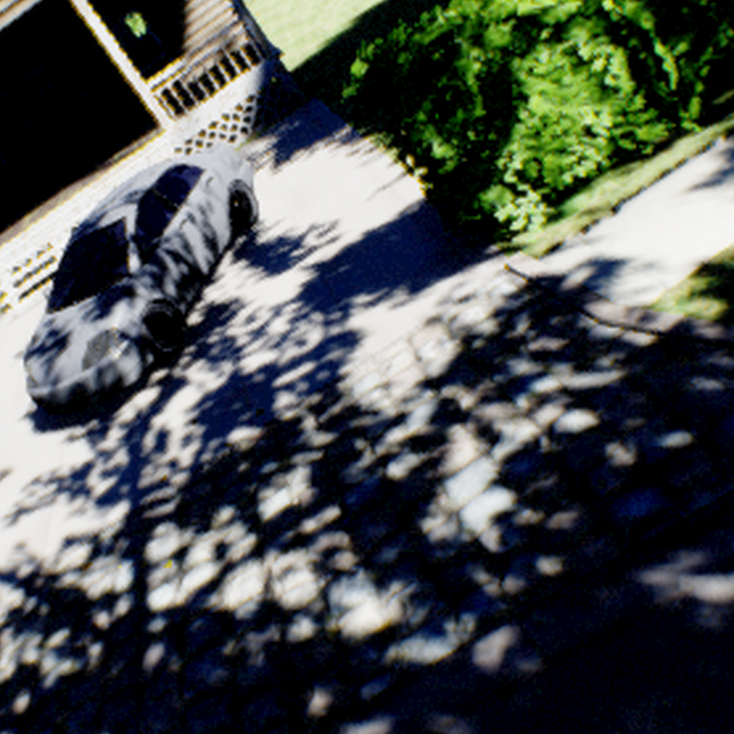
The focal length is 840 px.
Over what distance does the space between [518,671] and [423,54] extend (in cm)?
463

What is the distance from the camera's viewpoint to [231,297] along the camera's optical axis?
1071 cm

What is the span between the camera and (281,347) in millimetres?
8903

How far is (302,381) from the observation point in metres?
8.13

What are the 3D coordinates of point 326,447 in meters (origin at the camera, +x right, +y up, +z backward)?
(-0.39, -0.62, -7.04)

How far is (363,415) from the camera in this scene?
7.12 m

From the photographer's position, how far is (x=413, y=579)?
5.50 meters

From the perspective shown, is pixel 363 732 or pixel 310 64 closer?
pixel 363 732

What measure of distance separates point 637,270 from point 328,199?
19.0 feet

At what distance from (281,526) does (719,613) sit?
312 centimetres

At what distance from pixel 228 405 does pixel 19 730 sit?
3434 mm

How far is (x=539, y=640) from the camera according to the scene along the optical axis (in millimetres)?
4756

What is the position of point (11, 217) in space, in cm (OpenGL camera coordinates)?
(-881, 369, -1954)

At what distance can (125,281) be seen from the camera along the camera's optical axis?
9894 millimetres

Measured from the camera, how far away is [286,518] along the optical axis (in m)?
6.56

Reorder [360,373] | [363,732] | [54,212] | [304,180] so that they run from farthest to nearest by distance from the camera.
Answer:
[54,212] > [304,180] > [360,373] > [363,732]

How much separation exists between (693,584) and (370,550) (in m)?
2.03

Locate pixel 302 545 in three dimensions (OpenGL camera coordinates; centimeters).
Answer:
(-51, -124, -622)

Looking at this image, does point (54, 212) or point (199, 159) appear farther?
point (54, 212)

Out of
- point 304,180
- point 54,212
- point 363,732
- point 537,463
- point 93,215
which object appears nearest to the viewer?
point 363,732

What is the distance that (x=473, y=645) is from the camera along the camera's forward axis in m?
4.93

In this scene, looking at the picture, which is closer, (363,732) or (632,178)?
(363,732)

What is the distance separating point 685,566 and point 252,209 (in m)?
9.06
